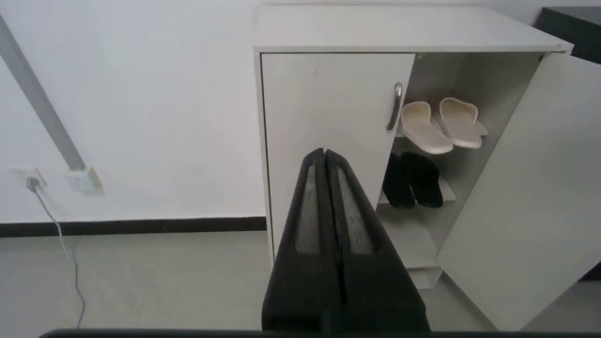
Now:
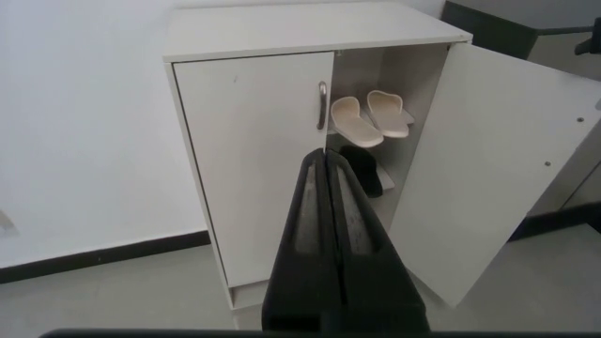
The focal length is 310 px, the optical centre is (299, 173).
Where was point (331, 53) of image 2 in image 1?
[413, 54]
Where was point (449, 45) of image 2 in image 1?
[542, 55]
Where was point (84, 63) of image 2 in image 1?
[178, 49]
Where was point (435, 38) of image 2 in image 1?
[527, 47]
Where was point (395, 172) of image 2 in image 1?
[459, 184]
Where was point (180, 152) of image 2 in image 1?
[247, 139]
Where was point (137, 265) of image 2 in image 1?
[194, 239]
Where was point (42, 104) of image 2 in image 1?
[139, 83]
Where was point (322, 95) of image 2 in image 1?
[397, 96]
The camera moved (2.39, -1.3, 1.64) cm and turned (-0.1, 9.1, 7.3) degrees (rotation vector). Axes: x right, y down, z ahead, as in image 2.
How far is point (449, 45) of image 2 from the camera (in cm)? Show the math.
In image 1: (542, 55)
Lens distortion: small
Corrected for the turn = (542, 55) rotated by (0.1, -9.1, -7.3) degrees = (456, 42)
Parallax in x = 456 - 449 = 7 px, too small to triangulate
Depth by eye ≈ 54.9 cm
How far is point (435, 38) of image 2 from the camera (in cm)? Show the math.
In image 1: (527, 47)
Lens distortion: small
Corrected for the turn = (527, 47) rotated by (0.1, -9.1, -7.3) degrees = (443, 35)
Parallax in x = 443 - 435 = 8 px, too small to triangulate
Depth by eye ≈ 49.6 cm
